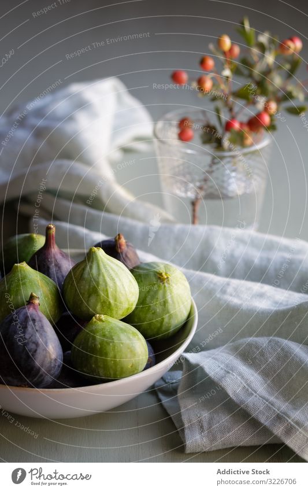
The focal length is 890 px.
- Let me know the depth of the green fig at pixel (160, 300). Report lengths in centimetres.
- The depth of the green fig at pixel (160, 300) is 57.7 cm.
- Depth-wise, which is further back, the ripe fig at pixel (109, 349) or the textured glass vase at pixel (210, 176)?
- Between the ripe fig at pixel (109, 349) and the textured glass vase at pixel (210, 176), the one lying at greater depth is the textured glass vase.
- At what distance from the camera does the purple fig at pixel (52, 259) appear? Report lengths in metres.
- The estimated depth of the purple fig at pixel (52, 259) from the camera is 0.593 m.
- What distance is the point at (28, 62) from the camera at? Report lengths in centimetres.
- The point at (28, 62) appears at a camera distance of 109.7 cm.
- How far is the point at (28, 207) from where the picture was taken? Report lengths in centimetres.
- In camera coordinates, the point at (28, 207) has a depth of 84.7 cm.
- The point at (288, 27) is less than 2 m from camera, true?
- Yep
